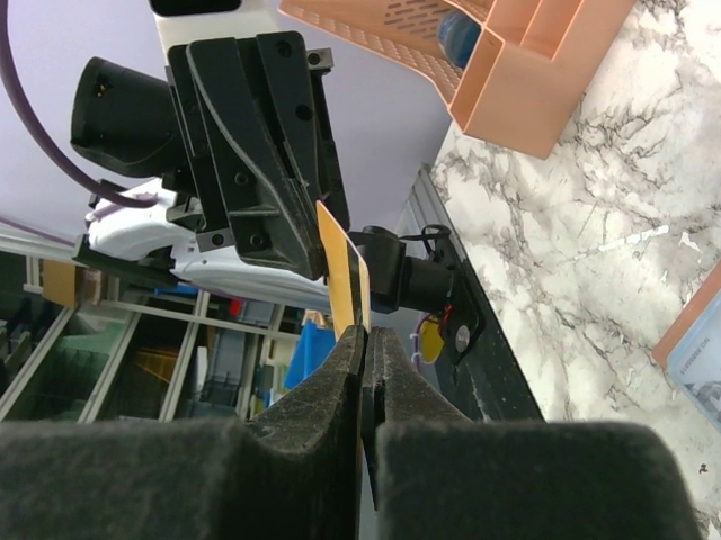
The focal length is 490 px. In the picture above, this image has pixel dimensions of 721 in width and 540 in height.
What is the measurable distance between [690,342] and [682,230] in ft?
0.250

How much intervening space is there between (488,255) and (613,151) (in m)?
0.190

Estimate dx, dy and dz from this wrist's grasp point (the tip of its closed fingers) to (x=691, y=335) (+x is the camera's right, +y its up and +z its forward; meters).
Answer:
(0.179, -0.017, 0.106)

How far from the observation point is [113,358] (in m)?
2.485

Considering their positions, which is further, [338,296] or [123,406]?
[123,406]

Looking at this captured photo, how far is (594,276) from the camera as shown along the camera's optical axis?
356 millimetres

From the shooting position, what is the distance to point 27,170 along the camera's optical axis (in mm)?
797

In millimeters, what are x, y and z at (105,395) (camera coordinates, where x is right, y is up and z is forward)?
(-1209, -598, 2392)

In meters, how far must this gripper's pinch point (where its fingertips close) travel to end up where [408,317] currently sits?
0.589

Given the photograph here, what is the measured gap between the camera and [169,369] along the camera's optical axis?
8.375 ft

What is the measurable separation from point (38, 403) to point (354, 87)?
7.888ft

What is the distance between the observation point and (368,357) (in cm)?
11.3

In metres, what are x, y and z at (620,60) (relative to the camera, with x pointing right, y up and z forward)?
(0.210, 0.170, 0.379)

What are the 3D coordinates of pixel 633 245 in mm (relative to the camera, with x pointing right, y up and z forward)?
(189, 17, 324)

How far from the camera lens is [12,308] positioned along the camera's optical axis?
2579 mm

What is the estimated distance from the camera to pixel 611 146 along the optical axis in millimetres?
368

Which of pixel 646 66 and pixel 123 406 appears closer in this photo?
pixel 646 66

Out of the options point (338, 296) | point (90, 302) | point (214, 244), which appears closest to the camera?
point (338, 296)

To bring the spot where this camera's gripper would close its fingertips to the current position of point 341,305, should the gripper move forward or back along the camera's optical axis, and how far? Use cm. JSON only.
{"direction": "forward", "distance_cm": 2.2}

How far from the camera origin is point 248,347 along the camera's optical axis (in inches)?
105.12

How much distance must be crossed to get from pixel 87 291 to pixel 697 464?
9.072 feet

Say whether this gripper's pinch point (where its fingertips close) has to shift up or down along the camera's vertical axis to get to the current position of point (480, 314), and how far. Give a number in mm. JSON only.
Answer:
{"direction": "down", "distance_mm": 28}

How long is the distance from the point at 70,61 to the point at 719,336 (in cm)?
81.6

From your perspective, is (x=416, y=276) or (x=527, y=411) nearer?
(x=527, y=411)

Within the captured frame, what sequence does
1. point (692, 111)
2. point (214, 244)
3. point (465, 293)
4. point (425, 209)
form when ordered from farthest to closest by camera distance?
1. point (425, 209)
2. point (465, 293)
3. point (692, 111)
4. point (214, 244)

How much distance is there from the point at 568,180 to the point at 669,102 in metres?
0.106

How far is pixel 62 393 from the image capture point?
244.0 cm
